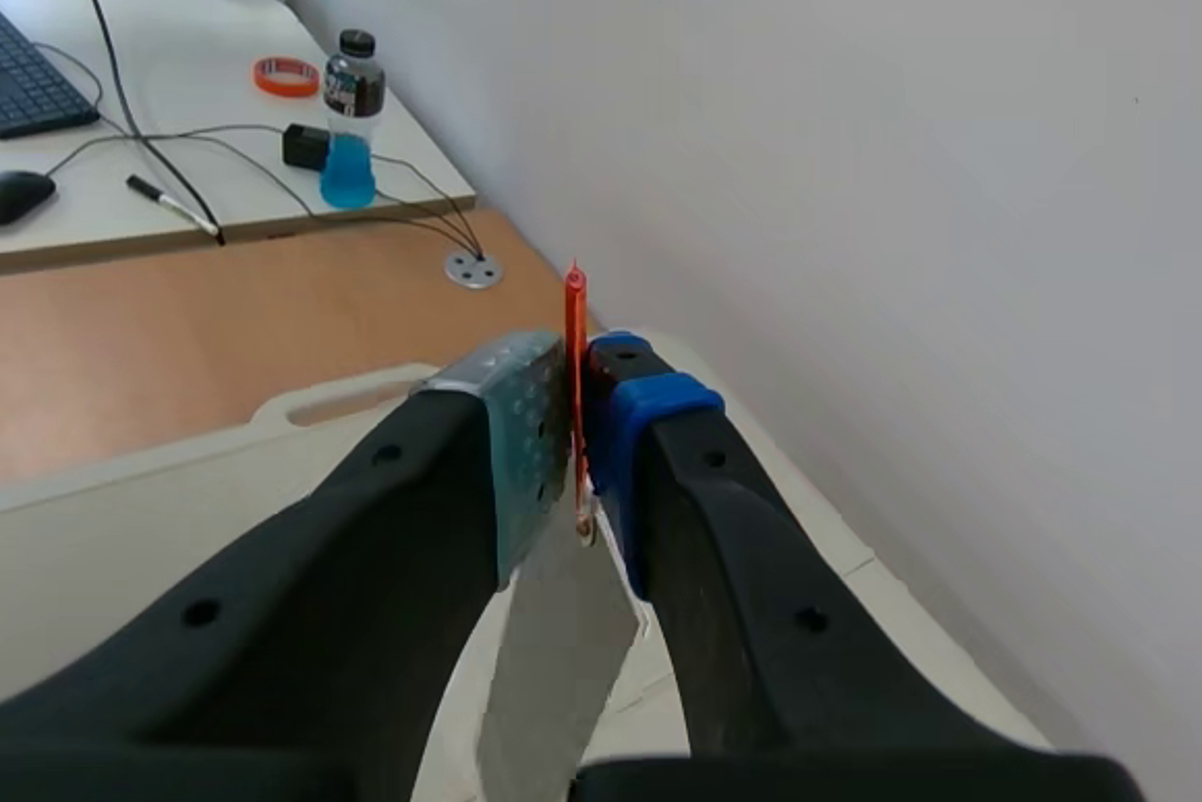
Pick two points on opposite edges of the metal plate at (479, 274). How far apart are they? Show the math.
Physical size ~ 7.4 cm
Edge pixels: (444, 268), (502, 273)
Apparent size = sqrt((502 - 444)**2 + (273 - 268)**2) = 58 px
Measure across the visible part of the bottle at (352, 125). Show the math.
Physical size ~ 22.8 cm
Edge pixels: (351, 208), (355, 30)
Apparent size = sqrt((355 - 351)**2 + (208 - 30)**2) = 178 px
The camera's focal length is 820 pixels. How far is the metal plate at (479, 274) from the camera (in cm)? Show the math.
Depth = focal length * physical size / apparent size = 820 * 7.4 / 58 = 104.6 cm
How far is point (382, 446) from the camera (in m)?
0.090
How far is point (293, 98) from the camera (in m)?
1.199
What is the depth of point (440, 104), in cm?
121.5
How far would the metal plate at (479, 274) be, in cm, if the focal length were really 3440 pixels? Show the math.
Depth = focal length * physical size / apparent size = 3440 * 7.4 / 58 = 438.9 cm
